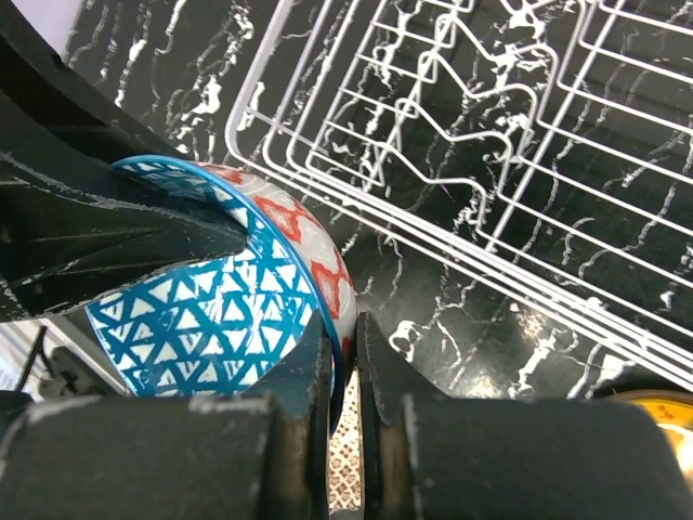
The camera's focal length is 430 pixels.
Say the depth of pixel 287,392. Give it in millimetres.
78 millimeters.
For this image, determine the depth of pixel 5,400. Give it in millimetres.
397 millimeters.
What's the 3D distance pixel 114,330 to pixel 5,400 in millimetres?
337 millimeters.
Say the depth of pixel 342,164. Give it in millimetres.
389 millimeters.
Is pixel 114,330 further back in the scene than pixel 511,41? Reply YES or NO.
NO.
Length of the straight line joining pixel 287,392 and pixel 620,220 in millimetres?
320 millimeters.
What's the camera depth reading for pixel 620,220 in millimetres?
311 millimeters.
